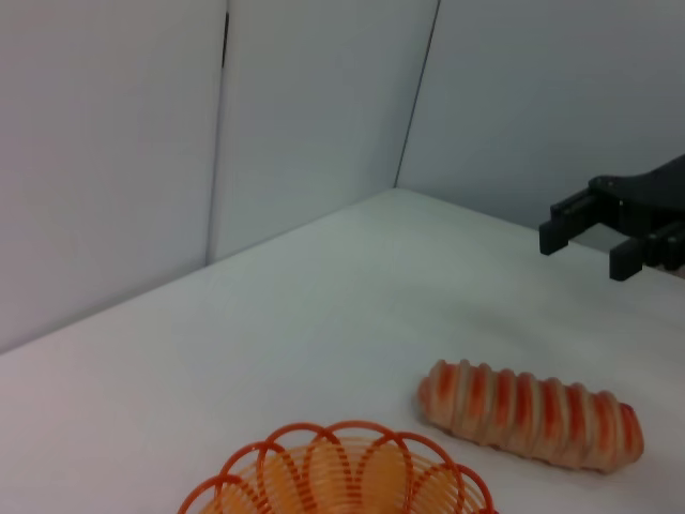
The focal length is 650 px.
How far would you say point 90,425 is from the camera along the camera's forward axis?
1.229ft

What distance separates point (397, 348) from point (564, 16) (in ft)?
1.525

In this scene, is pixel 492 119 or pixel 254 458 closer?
pixel 254 458

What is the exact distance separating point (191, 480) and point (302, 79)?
382 millimetres

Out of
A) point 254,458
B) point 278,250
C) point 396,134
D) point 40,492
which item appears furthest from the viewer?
point 396,134

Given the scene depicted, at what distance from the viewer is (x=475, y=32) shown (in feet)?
2.580

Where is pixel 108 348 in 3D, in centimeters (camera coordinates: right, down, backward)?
(-15.3, 6.0, -44.4)

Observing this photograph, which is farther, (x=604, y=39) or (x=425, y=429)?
(x=604, y=39)

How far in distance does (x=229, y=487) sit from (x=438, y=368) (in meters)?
0.186

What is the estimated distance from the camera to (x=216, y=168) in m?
0.543

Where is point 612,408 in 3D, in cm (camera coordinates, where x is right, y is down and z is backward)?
(17.5, 9.4, -41.5)

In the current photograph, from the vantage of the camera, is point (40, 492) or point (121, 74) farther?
point (121, 74)

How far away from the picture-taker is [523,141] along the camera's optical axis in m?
0.801

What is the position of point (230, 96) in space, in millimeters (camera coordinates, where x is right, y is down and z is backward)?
(-84, -131, -525)

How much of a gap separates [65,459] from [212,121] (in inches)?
10.92

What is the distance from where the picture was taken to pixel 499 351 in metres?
0.529

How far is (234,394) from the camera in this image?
0.421 metres

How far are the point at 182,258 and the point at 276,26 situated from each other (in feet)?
0.684

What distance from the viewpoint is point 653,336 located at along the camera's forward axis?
0.603 metres

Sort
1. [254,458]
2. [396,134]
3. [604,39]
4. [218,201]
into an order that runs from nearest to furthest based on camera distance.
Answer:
[254,458]
[218,201]
[604,39]
[396,134]

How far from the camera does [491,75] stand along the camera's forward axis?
793 millimetres

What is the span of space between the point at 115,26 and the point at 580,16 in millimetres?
538

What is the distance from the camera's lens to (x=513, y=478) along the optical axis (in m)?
0.395
